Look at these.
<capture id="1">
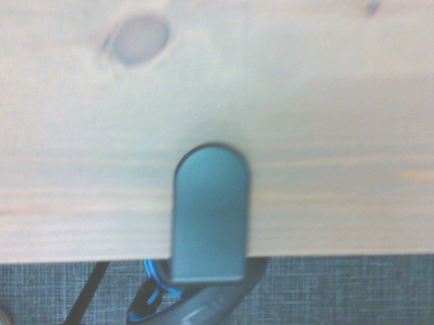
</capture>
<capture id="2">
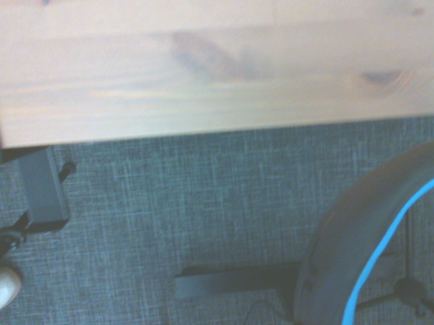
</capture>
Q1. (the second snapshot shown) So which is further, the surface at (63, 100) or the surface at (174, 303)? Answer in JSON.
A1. {"value": "surface at (174, 303)"}

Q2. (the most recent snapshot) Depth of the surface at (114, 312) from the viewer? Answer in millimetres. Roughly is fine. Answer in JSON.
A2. {"value_mm": 1194}

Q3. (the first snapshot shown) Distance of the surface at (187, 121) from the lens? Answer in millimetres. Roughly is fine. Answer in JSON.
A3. {"value_mm": 219}

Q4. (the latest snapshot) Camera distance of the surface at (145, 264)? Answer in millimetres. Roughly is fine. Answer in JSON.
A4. {"value_mm": 1173}

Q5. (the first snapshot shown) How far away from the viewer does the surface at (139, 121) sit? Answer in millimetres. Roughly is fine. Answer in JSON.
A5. {"value_mm": 218}

